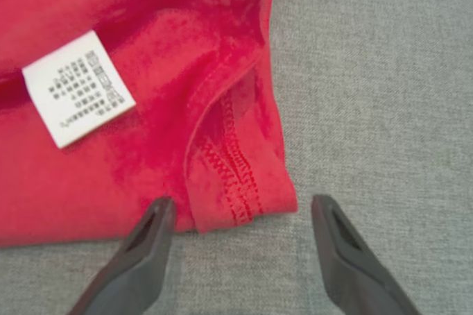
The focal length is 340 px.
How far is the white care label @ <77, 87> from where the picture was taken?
0.102 meters
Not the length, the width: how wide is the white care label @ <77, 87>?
0.026 meters
